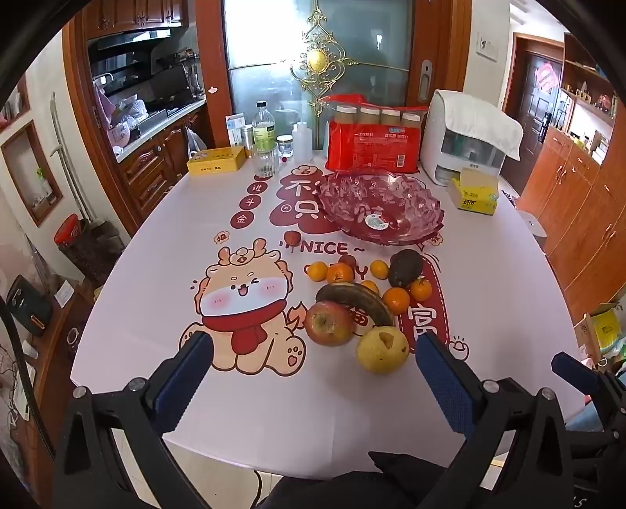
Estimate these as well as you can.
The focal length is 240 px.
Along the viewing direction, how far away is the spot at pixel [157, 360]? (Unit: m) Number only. 0.320
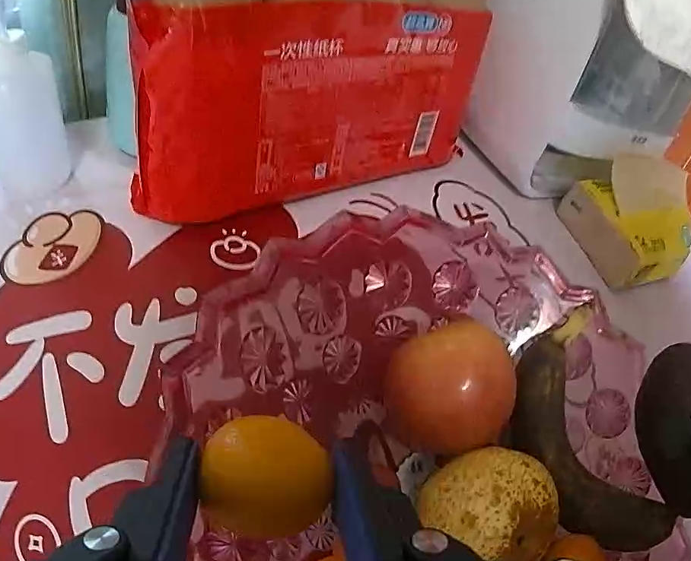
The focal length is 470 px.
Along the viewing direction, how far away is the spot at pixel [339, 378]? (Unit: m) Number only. 0.245
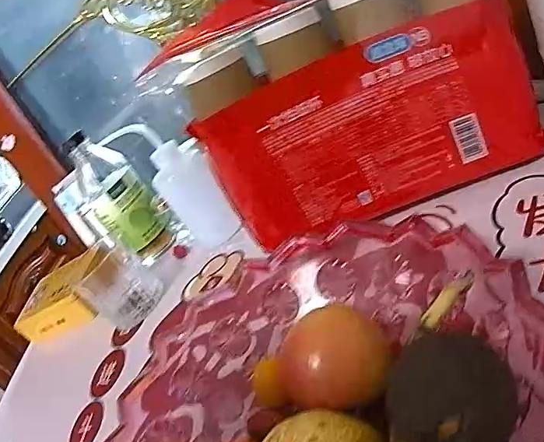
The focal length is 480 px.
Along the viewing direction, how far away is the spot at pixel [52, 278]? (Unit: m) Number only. 0.701
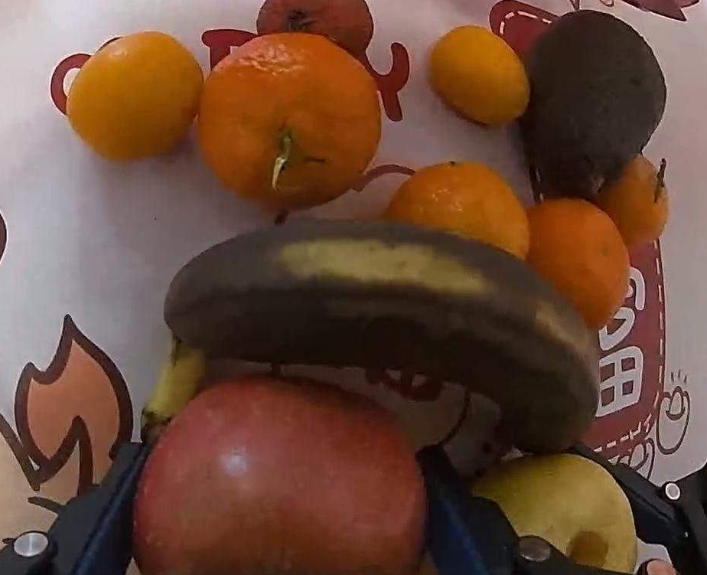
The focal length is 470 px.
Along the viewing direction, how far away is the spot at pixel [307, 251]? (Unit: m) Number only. 0.082
